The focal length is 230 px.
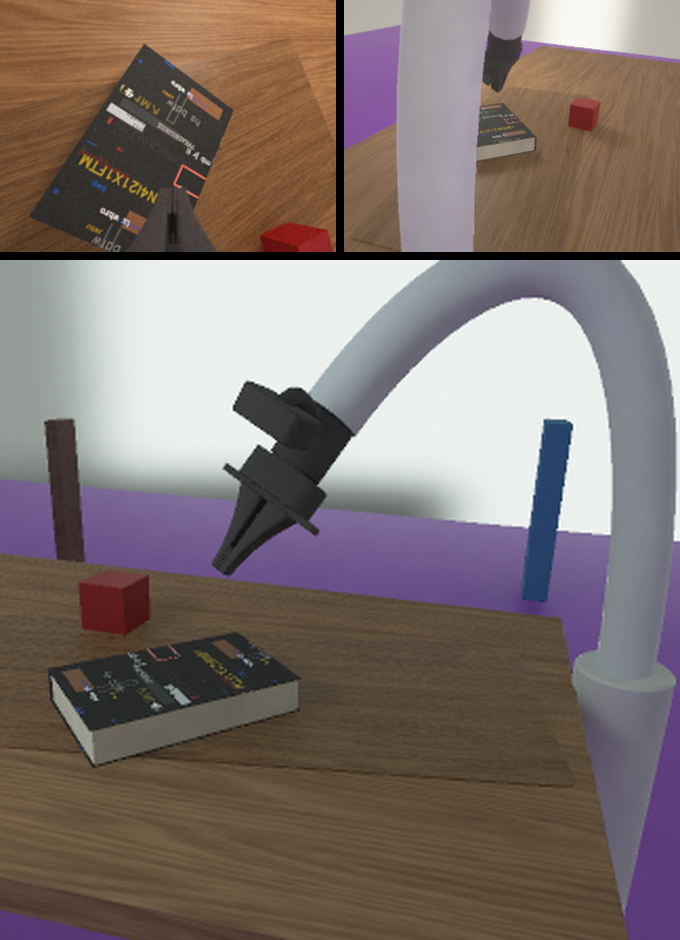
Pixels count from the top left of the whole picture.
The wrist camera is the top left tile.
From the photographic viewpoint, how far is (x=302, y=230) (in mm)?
264

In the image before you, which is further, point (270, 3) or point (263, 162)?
point (270, 3)

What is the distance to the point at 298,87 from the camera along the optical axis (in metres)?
0.359

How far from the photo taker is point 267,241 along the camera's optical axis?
0.872 feet

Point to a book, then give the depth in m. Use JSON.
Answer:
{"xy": [136, 155], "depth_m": 0.204}

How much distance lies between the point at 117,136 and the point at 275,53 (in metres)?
0.283

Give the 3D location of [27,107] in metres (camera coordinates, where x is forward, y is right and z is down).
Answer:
(0.206, -0.120, -0.016)

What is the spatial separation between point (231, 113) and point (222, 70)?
0.241 ft

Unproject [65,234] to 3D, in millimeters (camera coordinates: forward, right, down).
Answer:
(198, -85, 91)

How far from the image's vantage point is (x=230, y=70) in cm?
30.8

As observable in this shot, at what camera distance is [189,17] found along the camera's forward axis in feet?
0.987

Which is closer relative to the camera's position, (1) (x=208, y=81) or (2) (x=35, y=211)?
(2) (x=35, y=211)

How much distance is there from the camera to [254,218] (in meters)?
0.278

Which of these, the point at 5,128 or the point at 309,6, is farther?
the point at 309,6

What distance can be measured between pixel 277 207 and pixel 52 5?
34.3 centimetres

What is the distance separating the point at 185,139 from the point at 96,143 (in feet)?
0.270

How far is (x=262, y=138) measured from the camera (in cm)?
30.8

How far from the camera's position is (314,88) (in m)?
0.379
